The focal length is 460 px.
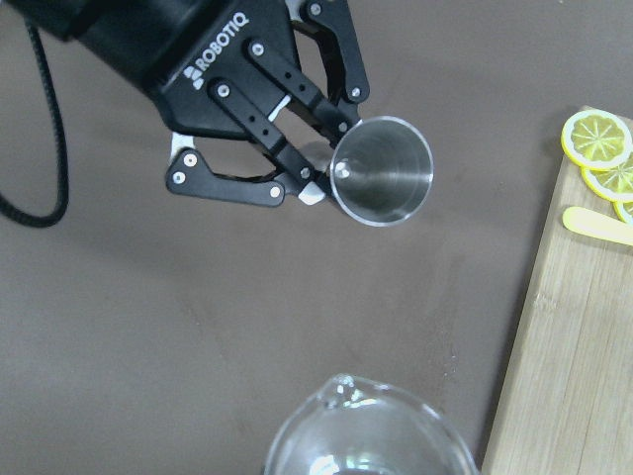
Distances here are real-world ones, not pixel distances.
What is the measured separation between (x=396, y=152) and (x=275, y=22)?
0.257 ft

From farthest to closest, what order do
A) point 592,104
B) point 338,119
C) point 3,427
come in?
point 592,104 → point 3,427 → point 338,119

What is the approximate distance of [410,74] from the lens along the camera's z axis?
0.438 meters

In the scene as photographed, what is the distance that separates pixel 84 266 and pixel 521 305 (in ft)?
1.247

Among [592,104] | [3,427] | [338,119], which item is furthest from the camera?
[592,104]

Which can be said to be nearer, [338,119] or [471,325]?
[338,119]

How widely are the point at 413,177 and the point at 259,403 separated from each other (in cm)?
25.0

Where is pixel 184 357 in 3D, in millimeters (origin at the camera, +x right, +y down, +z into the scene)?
(-112, 102, 384)

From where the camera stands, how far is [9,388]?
1.248 ft

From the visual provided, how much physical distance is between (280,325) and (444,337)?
0.139 meters

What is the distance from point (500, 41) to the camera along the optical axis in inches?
17.48

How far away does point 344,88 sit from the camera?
0.218 m

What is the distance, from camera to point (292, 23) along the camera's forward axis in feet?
0.705

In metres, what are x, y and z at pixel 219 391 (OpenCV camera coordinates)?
(-0.081, 0.128, 0.378)

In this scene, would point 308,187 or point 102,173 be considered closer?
point 308,187

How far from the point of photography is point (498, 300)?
0.390 meters

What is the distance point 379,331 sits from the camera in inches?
15.20

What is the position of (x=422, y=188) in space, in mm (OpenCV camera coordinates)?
(48, -22, 207)

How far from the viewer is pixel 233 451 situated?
0.367 m

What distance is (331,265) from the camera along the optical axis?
0.399 metres

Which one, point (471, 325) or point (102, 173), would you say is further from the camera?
point (102, 173)

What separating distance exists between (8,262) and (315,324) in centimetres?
27.7

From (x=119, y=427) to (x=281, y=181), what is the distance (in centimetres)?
27.8
